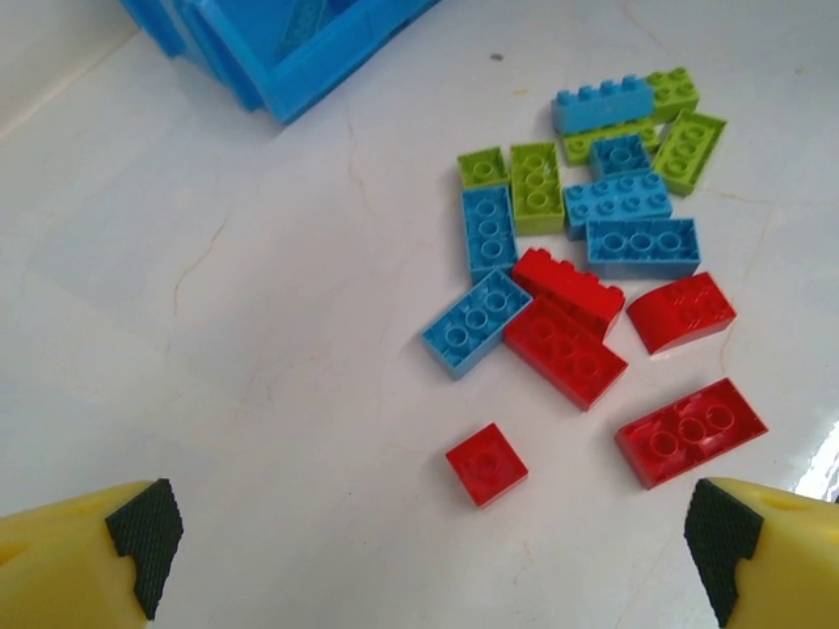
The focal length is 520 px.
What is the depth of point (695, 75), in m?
0.390
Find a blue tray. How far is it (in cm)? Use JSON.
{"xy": [243, 53], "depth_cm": 36.7}
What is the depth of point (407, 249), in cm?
36.1
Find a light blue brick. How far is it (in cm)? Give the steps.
Location: (660, 249)
Endpoints: (643, 220), (643, 277)
Size in pixels = 277 − 220 = 57 px
True size ≈ 3.6 cm
Distance = focal length × true size / size in pixels = 520 × 3.6 / 57 = 32.8 cm
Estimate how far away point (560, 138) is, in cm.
38.3
